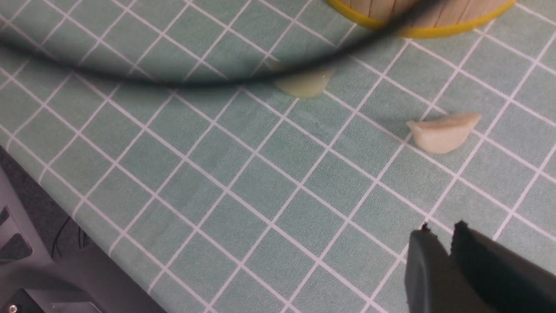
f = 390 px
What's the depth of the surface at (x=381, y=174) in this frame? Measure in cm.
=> The depth is 32.6 centimeters.
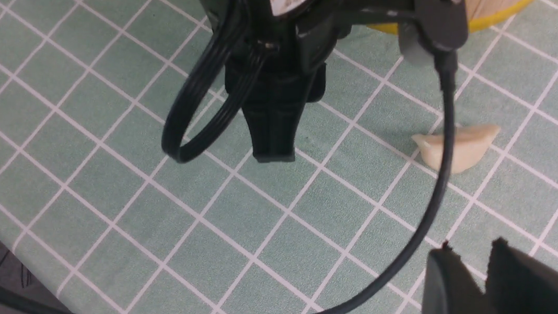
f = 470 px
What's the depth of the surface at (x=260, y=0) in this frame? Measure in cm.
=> The depth is 15.5 centimeters.
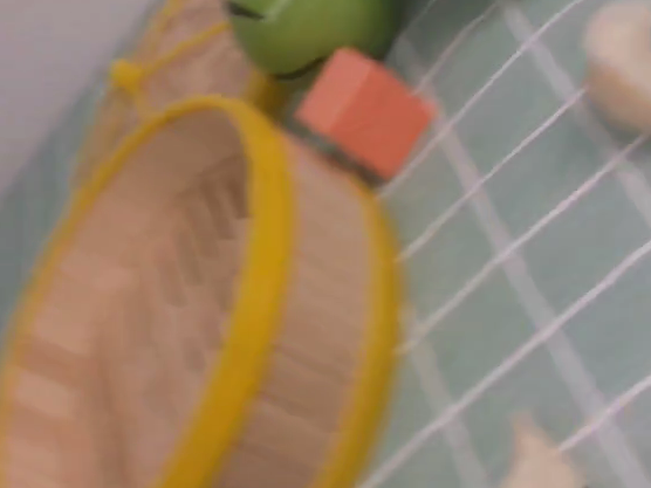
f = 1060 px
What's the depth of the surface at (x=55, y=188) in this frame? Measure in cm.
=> The depth is 79.9 centimeters.
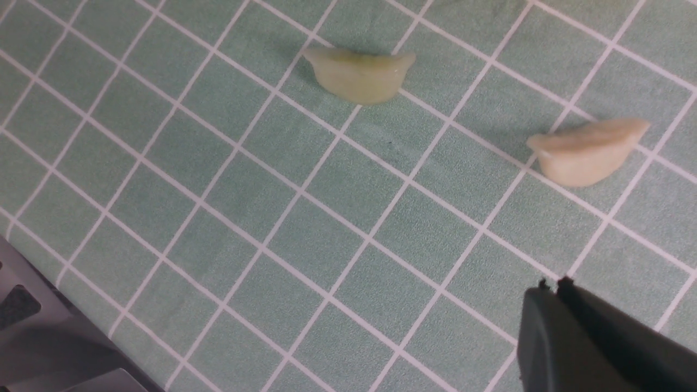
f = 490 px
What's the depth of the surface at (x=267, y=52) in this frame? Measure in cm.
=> The depth is 30.2 centimeters.
